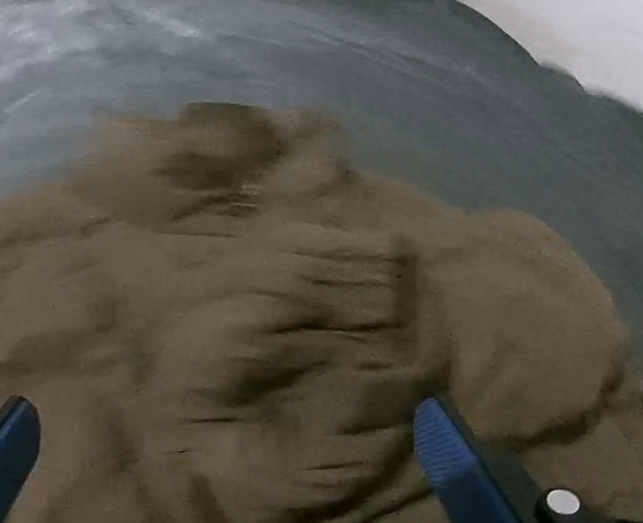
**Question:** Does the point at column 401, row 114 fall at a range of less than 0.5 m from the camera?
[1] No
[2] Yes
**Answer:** 1

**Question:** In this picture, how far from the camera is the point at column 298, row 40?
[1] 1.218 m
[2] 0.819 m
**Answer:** 2

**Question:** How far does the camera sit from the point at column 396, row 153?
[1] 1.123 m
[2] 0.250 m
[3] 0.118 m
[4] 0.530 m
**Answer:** 4

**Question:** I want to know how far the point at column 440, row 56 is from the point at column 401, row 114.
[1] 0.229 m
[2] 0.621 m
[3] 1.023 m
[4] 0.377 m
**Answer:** 4

